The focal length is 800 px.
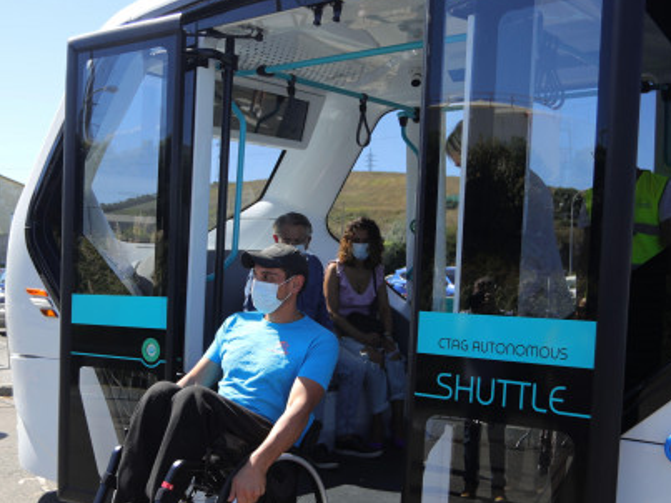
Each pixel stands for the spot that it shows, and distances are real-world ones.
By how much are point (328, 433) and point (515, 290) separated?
253 centimetres

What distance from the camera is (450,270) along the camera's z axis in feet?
9.60

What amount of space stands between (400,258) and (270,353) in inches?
121

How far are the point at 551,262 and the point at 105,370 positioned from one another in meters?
2.33

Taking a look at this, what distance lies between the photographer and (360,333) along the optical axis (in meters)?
5.34

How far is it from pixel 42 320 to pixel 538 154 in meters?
2.93

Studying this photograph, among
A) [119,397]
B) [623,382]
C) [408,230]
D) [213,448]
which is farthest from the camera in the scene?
[408,230]

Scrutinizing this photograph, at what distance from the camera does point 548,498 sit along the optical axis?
2654mm

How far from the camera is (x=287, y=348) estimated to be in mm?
3421

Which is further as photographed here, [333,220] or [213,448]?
[333,220]

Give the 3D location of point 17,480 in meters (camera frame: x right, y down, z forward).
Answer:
(-2.19, 1.57, 5.25)

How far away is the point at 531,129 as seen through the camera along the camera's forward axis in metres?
2.85

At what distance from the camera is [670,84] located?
108 inches

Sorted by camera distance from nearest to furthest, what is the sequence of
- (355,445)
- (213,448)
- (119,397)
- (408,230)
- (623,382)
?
(623,382), (213,448), (119,397), (355,445), (408,230)

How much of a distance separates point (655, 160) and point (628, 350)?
2.11 feet

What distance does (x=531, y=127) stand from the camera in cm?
285

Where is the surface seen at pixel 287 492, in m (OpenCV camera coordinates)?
(-0.20, 1.01, 3.28)

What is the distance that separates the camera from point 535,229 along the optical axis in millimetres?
2801

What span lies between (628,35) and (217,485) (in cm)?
226

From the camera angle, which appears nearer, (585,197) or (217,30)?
(585,197)

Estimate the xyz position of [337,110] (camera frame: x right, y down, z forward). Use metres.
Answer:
(0.00, -1.15, 6.73)

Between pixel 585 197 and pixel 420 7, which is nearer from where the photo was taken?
pixel 585 197

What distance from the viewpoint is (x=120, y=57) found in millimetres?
4156
